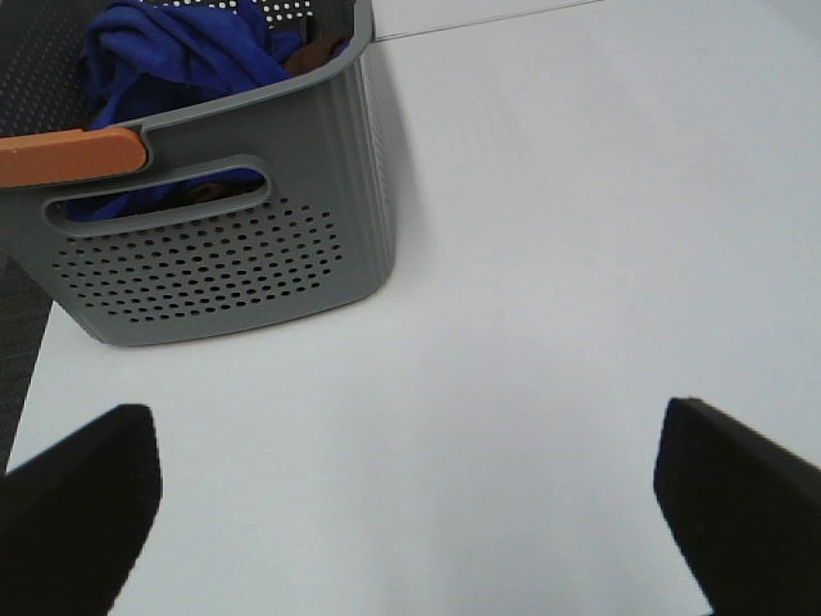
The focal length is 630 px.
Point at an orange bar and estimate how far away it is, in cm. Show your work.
Pixel: (71, 157)
Edges: (69, 130), (75, 181)
Apparent span = √((75 - 69)² + (181 - 130)²) = 51 px
Physical span ≈ 2.5 cm
Depth = focal length × physical span / apparent span = 630 × 2.5 / 51 = 30.9 cm
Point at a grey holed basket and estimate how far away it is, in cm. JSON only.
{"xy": [218, 257], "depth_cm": 38.8}
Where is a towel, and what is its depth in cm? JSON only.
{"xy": [180, 53], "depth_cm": 52.3}
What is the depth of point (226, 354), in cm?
45.0
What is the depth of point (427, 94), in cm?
62.7
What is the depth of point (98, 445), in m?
0.10
